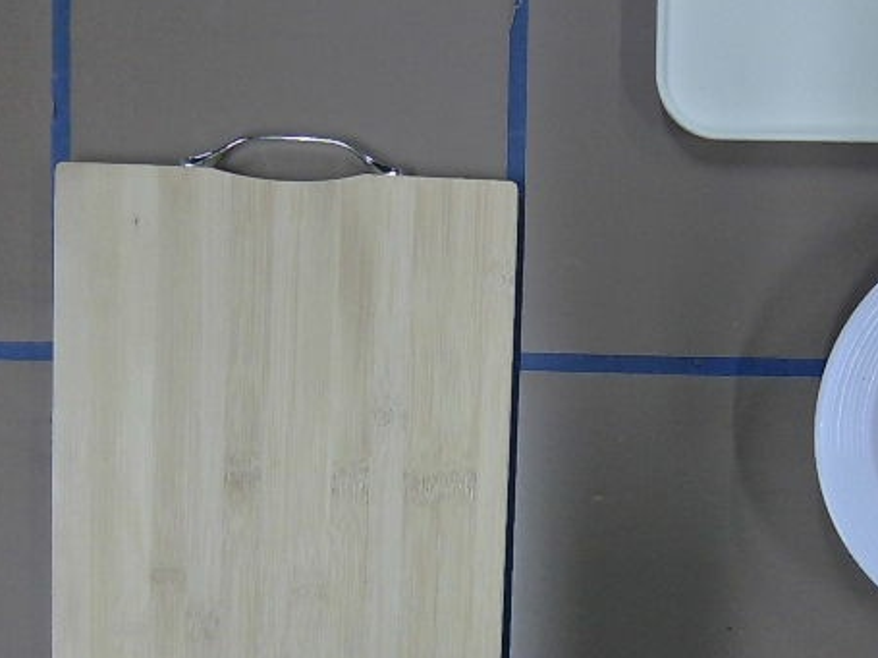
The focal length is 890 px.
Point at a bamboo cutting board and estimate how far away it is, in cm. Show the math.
Pixel: (284, 356)
Edges: (52, 471), (505, 486)
Apparent span = √((505 - 52)² + (486 - 471)²) = 453 px
Actual span ≈ 23.9 cm
Depth = focal length × actual span / apparent span = 890 × 23.9 / 453 = 47.0 cm
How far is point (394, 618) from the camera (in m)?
0.48
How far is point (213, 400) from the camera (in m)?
0.47
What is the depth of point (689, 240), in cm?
48.1
